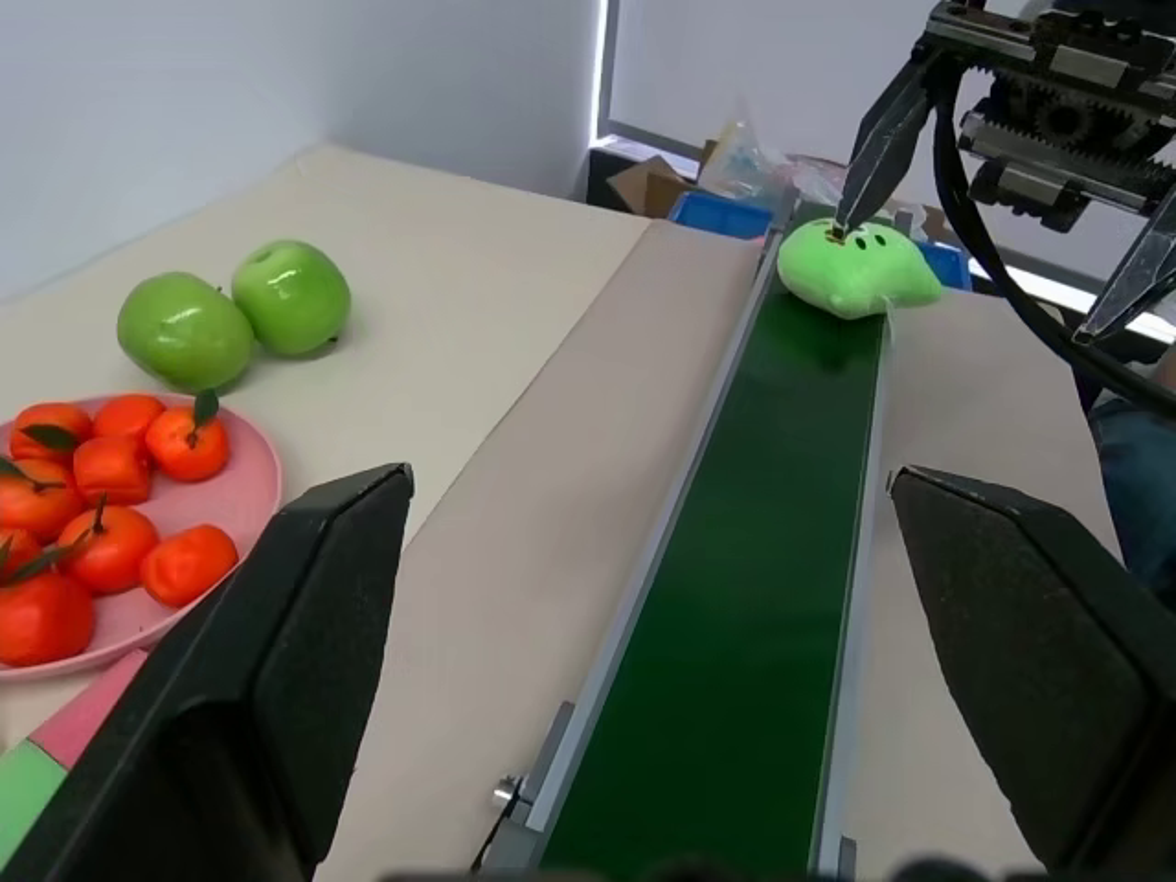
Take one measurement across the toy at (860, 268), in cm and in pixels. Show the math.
Real size ≈ 9.8 cm
Opposite edges: (778, 268), (932, 268)
Apparent size = 932 − 778 = 154 px
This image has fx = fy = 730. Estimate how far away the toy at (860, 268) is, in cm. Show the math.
Distance from the camera = focal length × real size / apparent size = 730 × 9.8 / 154 = 46.5 cm
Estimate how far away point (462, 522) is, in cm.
40.3
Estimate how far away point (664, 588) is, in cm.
29.8
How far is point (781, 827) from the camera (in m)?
0.229
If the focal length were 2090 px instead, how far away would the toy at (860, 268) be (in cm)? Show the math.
Distance from the camera = focal length × real size / apparent size = 2090 × 9.8 / 154 = 133.0 cm
